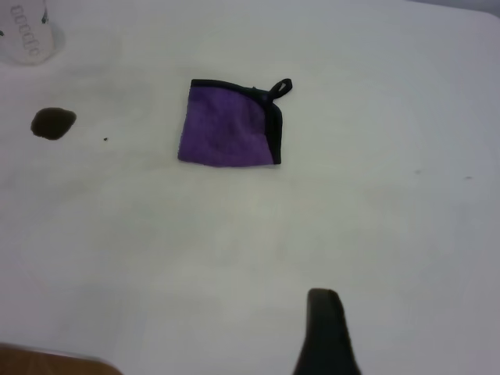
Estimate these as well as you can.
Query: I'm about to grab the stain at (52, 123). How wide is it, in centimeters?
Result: Roughly 4.7 cm.
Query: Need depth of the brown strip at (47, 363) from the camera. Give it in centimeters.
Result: Roughly 43.9 cm from the viewpoint.
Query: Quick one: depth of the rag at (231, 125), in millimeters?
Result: The rag at (231, 125) sits about 572 mm away.
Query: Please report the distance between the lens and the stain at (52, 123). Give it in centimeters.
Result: Approximately 58.0 cm.
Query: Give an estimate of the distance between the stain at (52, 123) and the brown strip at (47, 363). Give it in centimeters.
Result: Best guess: 28.3 cm.
